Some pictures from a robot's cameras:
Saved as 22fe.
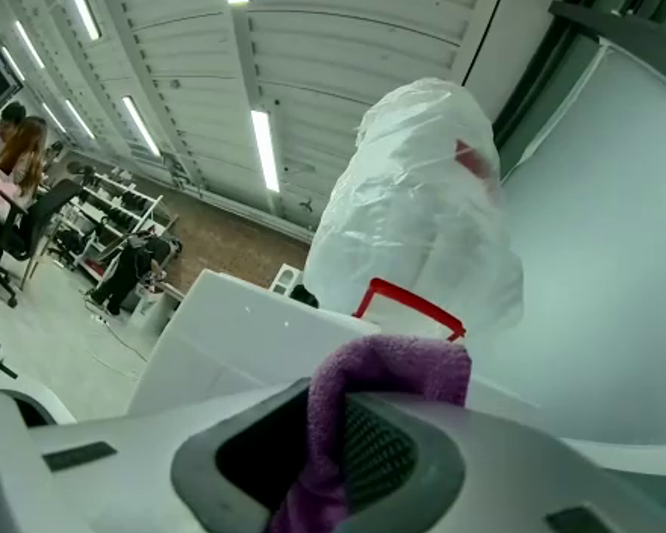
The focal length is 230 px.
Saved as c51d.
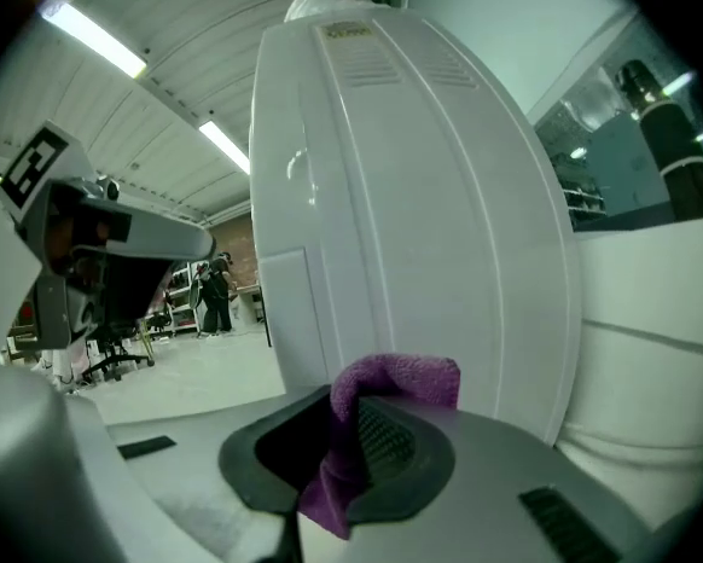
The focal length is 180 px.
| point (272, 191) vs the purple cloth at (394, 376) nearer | The purple cloth at (394, 376) |
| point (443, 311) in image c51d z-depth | 0.121 meters |
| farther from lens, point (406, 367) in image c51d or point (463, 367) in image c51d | Point (463, 367) in image c51d |
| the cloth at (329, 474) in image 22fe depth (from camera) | 0.086 meters |
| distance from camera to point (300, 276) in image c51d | 0.124 meters |
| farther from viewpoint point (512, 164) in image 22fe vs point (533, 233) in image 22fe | Point (512, 164) in image 22fe |
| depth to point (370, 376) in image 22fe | 0.090 meters |
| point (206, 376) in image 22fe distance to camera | 0.114 meters |
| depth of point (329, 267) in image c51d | 0.124 meters |
